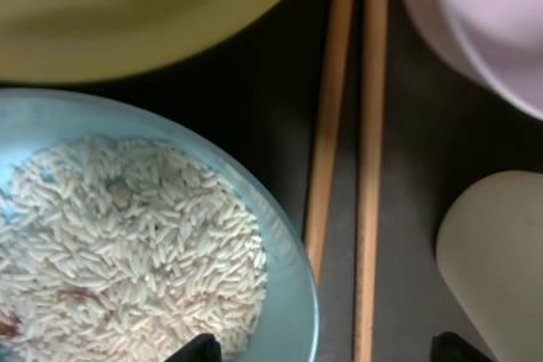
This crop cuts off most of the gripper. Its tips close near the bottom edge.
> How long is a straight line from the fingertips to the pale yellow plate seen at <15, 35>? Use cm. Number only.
11.4
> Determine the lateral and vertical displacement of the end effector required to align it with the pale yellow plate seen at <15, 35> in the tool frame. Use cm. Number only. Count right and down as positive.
-8.0, -6.8
